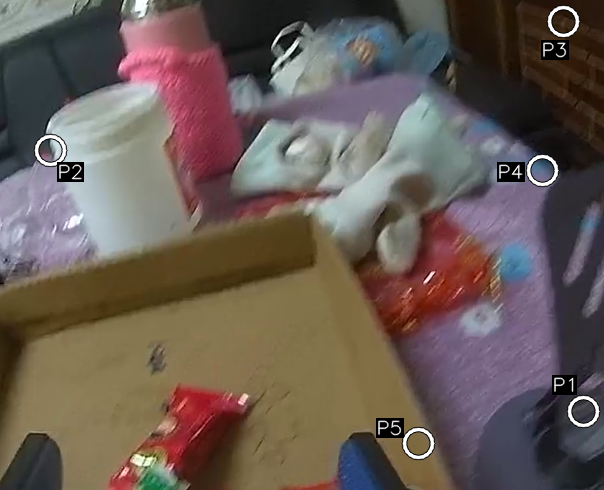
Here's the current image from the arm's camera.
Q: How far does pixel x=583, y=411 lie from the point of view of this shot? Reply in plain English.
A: Pixel x=583, y=411 lies at roughly 15.4 centimeters from the camera.
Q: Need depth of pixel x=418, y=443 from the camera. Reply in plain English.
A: The distance from the camera to pixel x=418, y=443 is 17.6 centimeters.
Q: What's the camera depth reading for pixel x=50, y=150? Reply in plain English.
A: From the viewpoint of this photo, pixel x=50, y=150 is 125.3 centimeters away.
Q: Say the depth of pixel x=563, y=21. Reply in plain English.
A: Measured from the camera, pixel x=563, y=21 is 92.6 centimeters away.
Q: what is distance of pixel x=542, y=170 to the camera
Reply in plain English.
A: Looking through the camera, pixel x=542, y=170 is about 37.4 centimeters away.
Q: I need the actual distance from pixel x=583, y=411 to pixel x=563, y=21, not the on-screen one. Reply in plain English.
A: Measured point to point, pixel x=583, y=411 and pixel x=563, y=21 are 101.8 centimeters apart.
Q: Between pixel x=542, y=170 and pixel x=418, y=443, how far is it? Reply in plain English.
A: The direct distance between pixel x=418, y=443 and pixel x=542, y=170 works out to 27.2 centimeters.
